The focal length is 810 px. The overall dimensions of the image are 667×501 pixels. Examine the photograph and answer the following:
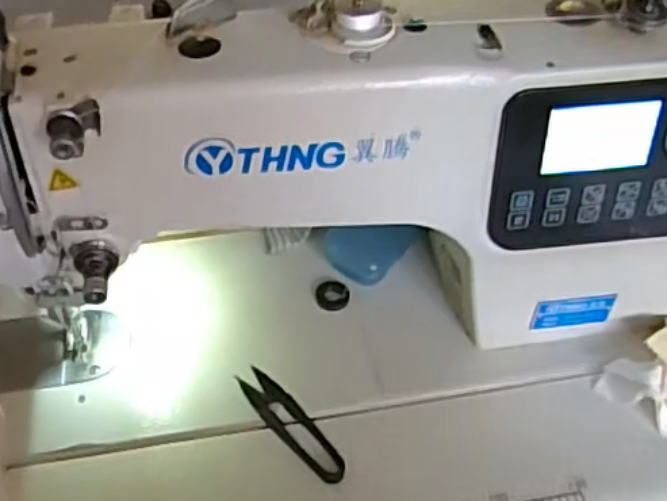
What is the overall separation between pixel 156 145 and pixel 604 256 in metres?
0.305

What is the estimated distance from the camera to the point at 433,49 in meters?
0.418

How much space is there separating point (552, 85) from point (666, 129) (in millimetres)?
77

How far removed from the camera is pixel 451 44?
0.421 meters

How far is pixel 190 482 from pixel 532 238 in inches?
9.90

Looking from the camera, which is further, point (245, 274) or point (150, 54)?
point (245, 274)

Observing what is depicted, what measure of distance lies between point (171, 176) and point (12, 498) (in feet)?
0.721

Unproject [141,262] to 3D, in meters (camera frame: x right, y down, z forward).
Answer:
(-0.149, 0.009, 0.620)

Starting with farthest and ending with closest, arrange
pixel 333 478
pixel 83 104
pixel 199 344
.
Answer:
1. pixel 199 344
2. pixel 333 478
3. pixel 83 104

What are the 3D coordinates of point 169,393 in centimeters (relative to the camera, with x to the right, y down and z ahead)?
(-10.9, 9.5, 53.8)

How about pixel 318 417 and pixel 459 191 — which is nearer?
pixel 459 191

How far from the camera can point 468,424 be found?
521mm

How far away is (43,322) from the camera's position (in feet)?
1.860

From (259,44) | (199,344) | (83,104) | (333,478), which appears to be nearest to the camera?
(83,104)

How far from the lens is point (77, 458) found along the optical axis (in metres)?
0.496

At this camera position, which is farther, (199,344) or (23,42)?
(199,344)

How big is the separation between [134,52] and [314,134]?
0.100 m

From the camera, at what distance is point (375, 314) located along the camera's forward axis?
23.03 inches

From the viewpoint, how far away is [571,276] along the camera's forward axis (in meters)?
0.551

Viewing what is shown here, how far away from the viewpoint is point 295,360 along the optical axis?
0.555m

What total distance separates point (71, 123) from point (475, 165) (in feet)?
0.694

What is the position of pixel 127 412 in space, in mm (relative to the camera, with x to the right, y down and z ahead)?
(-134, 105, 525)

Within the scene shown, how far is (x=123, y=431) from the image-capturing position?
0.514m
